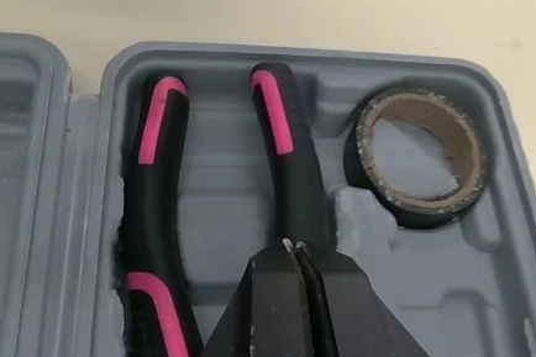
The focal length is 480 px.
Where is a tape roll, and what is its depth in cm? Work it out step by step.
Position in the image: (425, 109)
Edges: (360, 110), (473, 202)
Span in pixels = √((473 - 360)² + (202 - 110)²) = 146 px
Physical span ≈ 4.2 cm
Distance from the camera = focal length · physical span / span in pixels = 480 · 4.2 / 146 = 13.8 cm
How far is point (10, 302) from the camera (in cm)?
10.7
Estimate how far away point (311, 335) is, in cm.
7.0
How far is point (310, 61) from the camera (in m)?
0.14
